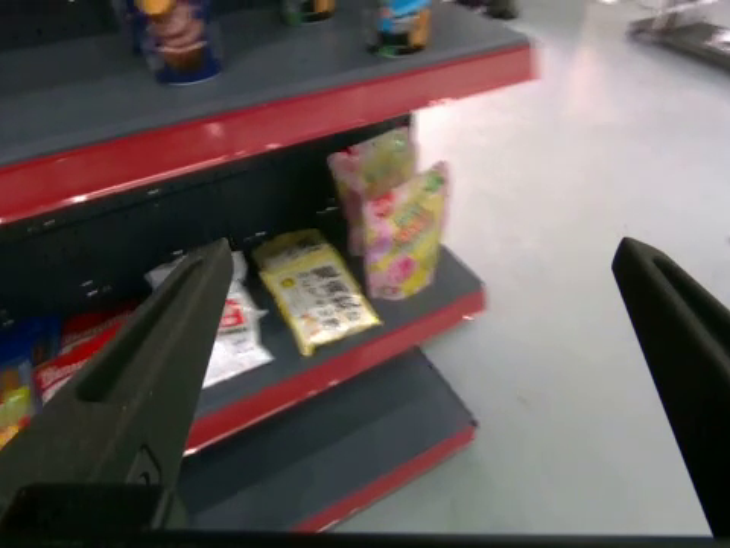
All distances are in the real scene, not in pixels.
Query: Next, the distance between pixel (x=288, y=478) and pixel (x=575, y=63).
Result: About 2586mm
Query: Next, the distance between pixel (x=674, y=122) and pixel (x=414, y=187).
Result: About 2043mm
Query: Next, the distance between pixel (x=227, y=28) and pixel (x=662, y=58).
Result: About 2853mm
